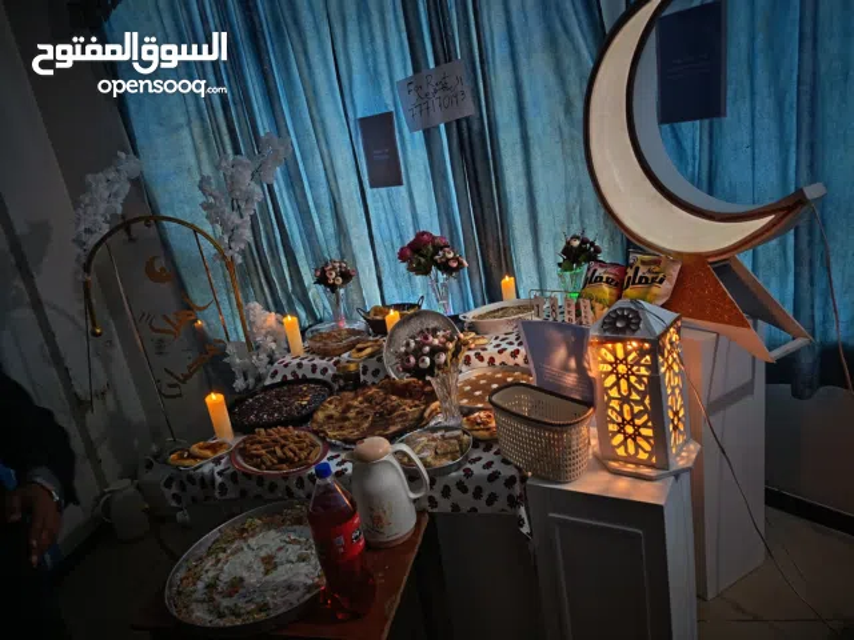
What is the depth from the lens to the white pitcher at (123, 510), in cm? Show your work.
Edges: (109, 486), (141, 537)
True size parallel to the image plane ~ 27.6 cm
Size in the image = sqrt((141 - 109)**2 + (537 - 486)**2) = 60 px
Focal length ~ 590 px
Depth = focal length * true size / size in the image = 590 * 27.6 / 60 = 271.4 cm
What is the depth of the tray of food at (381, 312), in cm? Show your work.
Edges: (356, 311), (424, 298)
True size parallel to the image plane ~ 27.6 cm
Size in the image = sqrt((424 - 356)**2 + (311 - 298)**2) = 69 px
Depth = focal length * true size / size in the image = 590 * 27.6 / 69 = 236.0 cm
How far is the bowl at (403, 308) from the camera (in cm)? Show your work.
Edges: (356, 311), (424, 298)
True size parallel to the image plane ~ 27.6 cm
Size in the image = sqrt((424 - 356)**2 + (311 - 298)**2) = 69 px
Depth = focal length * true size / size in the image = 590 * 27.6 / 69 = 236.0 cm
